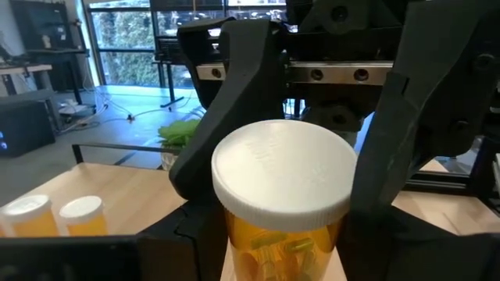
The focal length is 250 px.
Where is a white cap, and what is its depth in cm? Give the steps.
Pixel: (283, 161)
Opposite edges: (212, 163), (351, 186)
Apparent size = √((351 − 212)² + (186 − 163)²) = 141 px
Real size ≈ 4.1 cm
Depth = focal length × real size / apparent size = 250 × 4.1 / 141 = 7.3 cm
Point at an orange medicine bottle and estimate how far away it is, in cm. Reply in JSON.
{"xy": [82, 213], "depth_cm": 17.8}
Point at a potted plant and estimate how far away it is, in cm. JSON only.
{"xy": [176, 133], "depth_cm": 47.9}
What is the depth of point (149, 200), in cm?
29.2
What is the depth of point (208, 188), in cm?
9.3
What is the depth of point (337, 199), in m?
0.068
